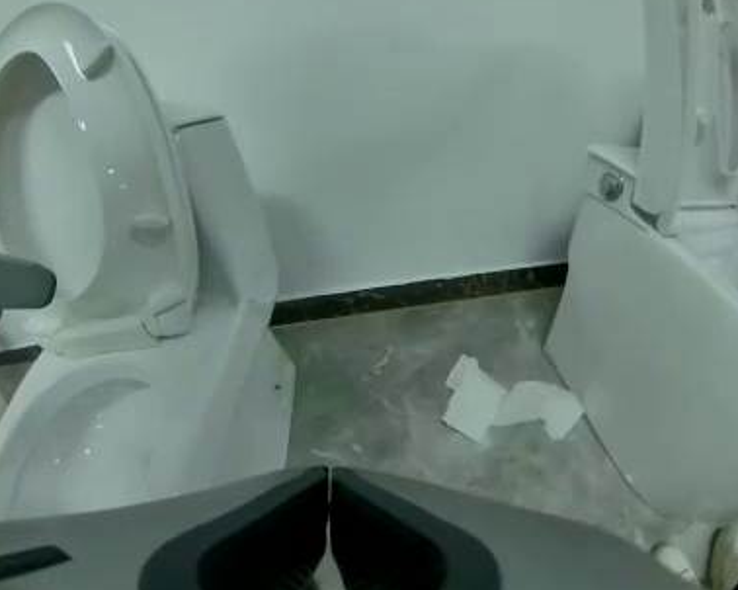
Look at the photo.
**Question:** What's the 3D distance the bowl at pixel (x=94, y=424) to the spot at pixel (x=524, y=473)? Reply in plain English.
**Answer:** The bowl at pixel (x=94, y=424) and the spot at pixel (x=524, y=473) sit about 30.6 inches from each other.

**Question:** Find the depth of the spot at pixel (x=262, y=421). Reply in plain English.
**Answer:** From the lens, the spot at pixel (x=262, y=421) is about 19.8 inches away.

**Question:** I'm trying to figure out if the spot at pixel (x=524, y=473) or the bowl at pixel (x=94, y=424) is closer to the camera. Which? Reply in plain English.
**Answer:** Comparing the spot at pixel (x=524, y=473) with the bowl at pixel (x=94, y=424), the nearer to the camera is the bowl at pixel (x=94, y=424).

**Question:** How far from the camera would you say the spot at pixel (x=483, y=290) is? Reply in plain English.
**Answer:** By my estimate, the spot at pixel (x=483, y=290) is 34.3 inches from the camera.

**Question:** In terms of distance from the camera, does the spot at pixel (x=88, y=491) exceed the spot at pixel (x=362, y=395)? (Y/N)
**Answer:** N

